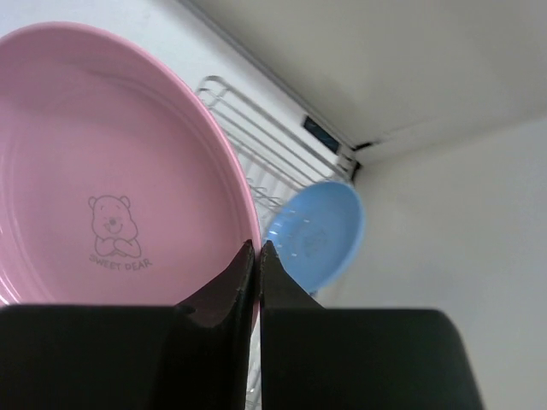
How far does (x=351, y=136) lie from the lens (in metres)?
0.756

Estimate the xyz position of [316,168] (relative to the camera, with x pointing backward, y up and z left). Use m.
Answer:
(-0.690, 0.085, -0.088)

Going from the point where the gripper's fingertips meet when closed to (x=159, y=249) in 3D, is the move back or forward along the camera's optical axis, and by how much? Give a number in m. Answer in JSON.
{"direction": "forward", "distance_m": 0.035}

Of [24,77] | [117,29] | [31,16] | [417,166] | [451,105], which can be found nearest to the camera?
[24,77]

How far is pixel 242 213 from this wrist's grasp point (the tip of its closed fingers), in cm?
1.9

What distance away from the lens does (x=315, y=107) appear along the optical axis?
0.714 m

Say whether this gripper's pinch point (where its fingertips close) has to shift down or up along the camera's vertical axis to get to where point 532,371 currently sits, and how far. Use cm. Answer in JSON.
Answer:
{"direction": "down", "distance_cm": 16.3}

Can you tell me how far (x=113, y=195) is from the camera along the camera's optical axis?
0.185 m

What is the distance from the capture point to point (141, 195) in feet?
0.588

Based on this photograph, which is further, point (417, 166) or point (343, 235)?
point (417, 166)

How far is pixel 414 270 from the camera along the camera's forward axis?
0.552 metres

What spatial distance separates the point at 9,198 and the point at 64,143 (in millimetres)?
55

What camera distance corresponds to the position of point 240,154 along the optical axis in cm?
60.0

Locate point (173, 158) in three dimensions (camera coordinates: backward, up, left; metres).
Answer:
(-0.168, 0.026, 0.050)

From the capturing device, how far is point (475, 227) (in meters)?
0.505

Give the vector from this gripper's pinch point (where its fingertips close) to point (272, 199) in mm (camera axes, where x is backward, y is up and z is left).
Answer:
(-475, 36, -3)

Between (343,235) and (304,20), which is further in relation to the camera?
(304,20)

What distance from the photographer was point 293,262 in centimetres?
54.2

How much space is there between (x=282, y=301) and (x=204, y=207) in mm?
100

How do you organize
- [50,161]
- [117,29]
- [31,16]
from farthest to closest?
[117,29], [31,16], [50,161]

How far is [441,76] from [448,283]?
1.080 feet

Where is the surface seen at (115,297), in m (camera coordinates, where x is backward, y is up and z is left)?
(-0.200, -0.053, 0.095)

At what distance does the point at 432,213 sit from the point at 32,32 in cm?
58.7

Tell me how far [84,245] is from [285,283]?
0.157 meters

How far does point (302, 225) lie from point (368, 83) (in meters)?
0.287

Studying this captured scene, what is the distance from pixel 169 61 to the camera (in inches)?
21.77

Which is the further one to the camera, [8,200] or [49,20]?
[49,20]
